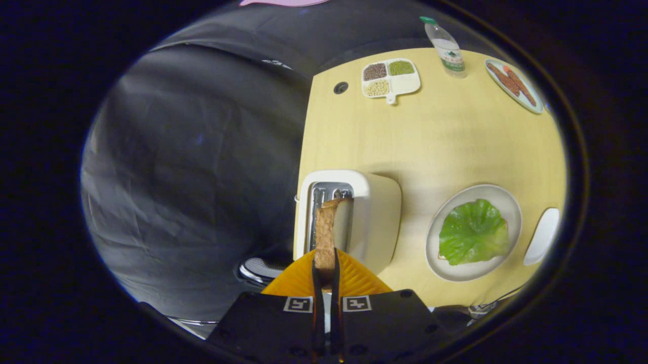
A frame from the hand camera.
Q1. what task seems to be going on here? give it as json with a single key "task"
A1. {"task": "moving a slice of bread into or out of the toaster"}

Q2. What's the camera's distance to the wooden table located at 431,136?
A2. I'd say 0.284 meters.

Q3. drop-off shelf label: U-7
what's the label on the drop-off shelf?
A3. the drop-off shelf is labelled U-7.

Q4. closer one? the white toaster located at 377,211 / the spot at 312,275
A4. Pretty sure it's the spot at 312,275.

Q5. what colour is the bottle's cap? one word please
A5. green

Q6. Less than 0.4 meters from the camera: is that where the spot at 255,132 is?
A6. No.

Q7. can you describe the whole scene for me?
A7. a gripper is holding what looks like a slice of bread over a white toaster on a light wooden table. around it there's a plate of green leaves, a plate with reddish-brown sausage-like pieces, a clear bottle and a divided white dish with small bits of food in it. dark fabric covers the area to the left.

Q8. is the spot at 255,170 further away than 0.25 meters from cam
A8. Yes.

